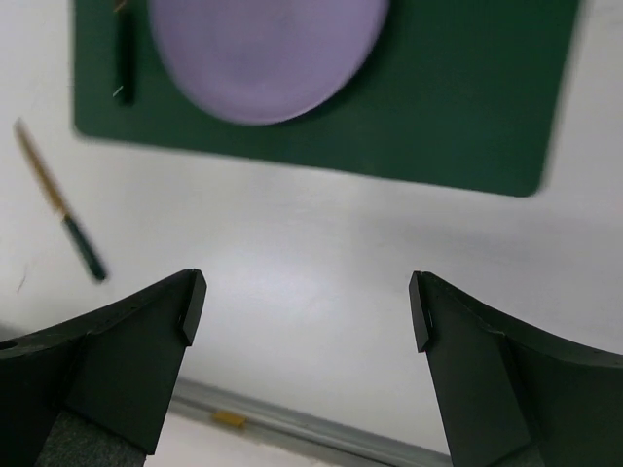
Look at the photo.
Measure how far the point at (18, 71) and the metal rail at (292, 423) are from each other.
18.6 in

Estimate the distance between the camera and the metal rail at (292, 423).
16.1 in

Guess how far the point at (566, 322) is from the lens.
12.7 in

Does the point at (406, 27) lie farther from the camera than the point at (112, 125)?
No

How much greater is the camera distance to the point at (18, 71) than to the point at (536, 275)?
3.1 in

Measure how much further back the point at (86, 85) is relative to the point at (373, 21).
4.1 in

